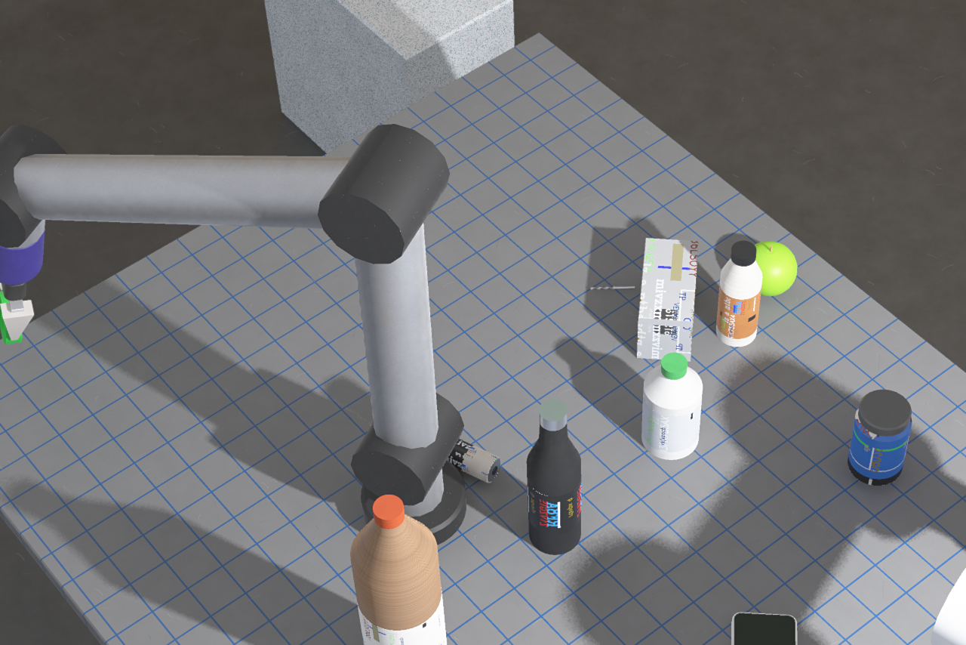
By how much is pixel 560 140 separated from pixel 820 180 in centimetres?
119.7

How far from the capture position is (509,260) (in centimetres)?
256.0

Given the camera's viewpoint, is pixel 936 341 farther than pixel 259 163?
Yes

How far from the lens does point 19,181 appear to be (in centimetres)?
212.6

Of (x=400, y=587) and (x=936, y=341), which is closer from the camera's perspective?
(x=400, y=587)

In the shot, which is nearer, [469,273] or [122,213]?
[122,213]

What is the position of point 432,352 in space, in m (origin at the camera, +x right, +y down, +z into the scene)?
(-0.053, 0.031, 2.090)

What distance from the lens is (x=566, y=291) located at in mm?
2523

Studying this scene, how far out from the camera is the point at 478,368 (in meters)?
2.447

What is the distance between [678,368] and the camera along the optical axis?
88.85 inches

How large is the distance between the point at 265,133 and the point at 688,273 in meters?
1.653

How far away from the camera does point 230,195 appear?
1.970 meters

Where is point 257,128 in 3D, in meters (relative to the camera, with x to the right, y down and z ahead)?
(-0.443, -0.382, 3.917)

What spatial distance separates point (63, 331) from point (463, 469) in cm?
56.0

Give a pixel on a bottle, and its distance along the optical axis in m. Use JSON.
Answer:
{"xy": [672, 408], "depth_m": 2.274}

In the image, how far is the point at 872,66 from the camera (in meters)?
3.967

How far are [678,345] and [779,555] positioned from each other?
0.997 ft

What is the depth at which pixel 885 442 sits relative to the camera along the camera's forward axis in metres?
2.243
